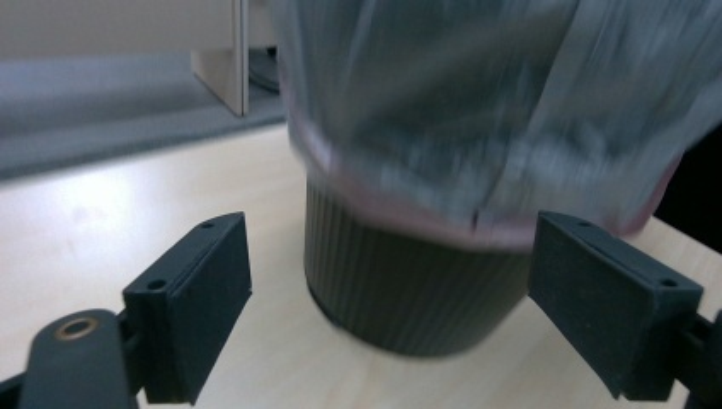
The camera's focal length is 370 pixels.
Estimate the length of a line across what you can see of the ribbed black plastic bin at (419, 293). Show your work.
True size ≈ 15.8 cm
Edges: (304, 252), (502, 316)
Size in the image = √((502 - 304)² + (316 - 252)²) = 208 px
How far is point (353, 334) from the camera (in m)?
0.295
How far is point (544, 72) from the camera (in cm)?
13.1
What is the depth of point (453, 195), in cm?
17.4
